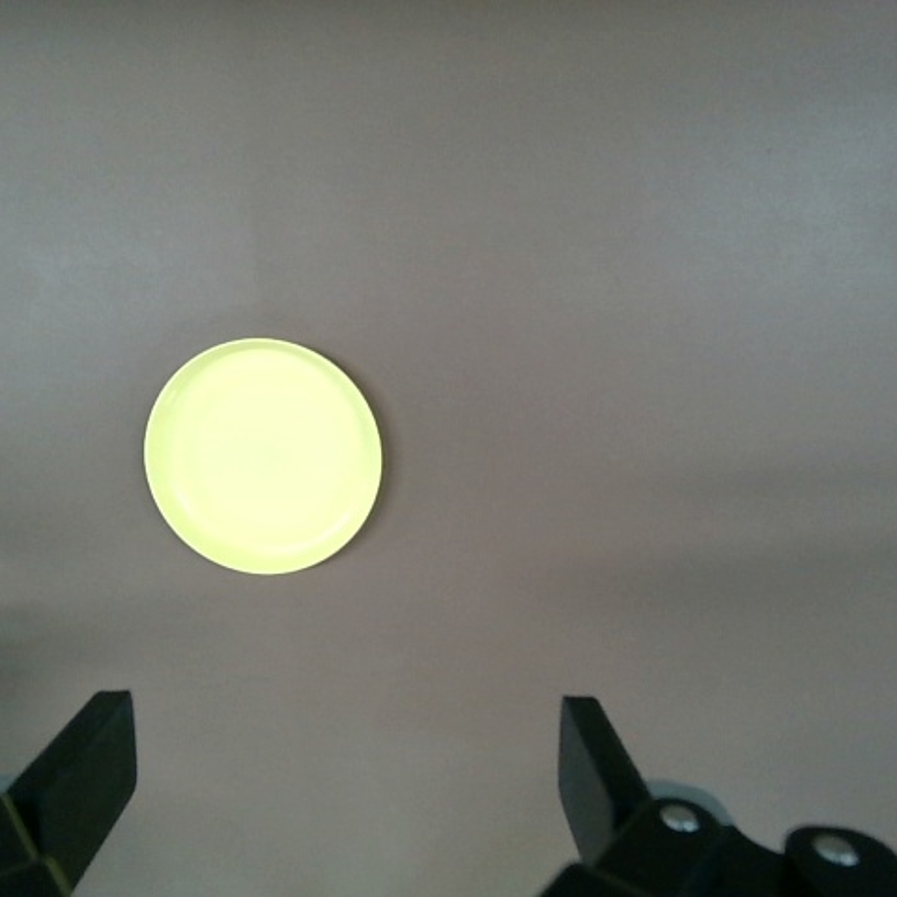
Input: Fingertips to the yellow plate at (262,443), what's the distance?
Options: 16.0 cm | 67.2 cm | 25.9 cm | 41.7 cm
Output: 41.7 cm
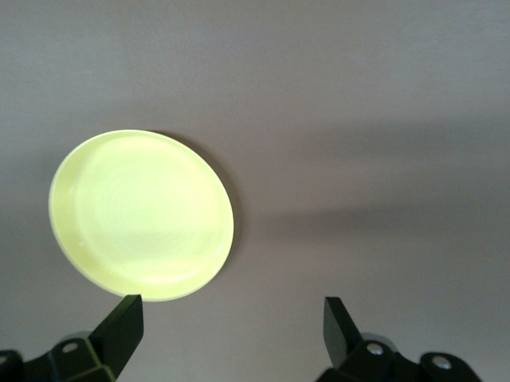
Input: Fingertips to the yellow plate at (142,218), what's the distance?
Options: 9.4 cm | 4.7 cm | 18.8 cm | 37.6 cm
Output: 18.8 cm
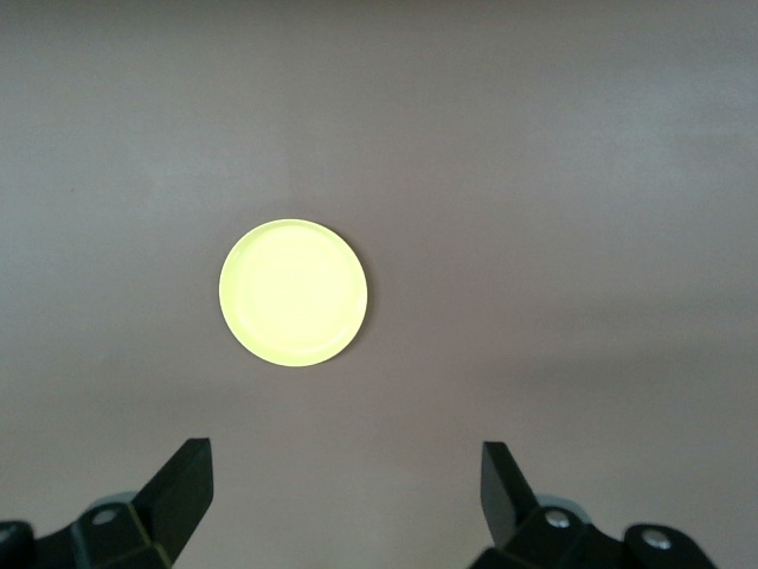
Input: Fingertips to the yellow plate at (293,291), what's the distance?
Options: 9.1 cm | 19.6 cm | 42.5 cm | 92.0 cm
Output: 42.5 cm
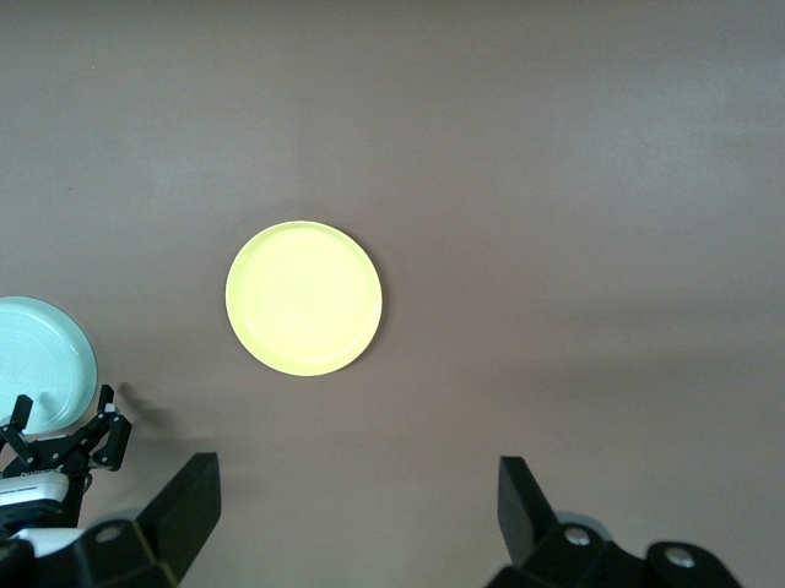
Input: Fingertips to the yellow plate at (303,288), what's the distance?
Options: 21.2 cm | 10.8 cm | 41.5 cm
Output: 41.5 cm
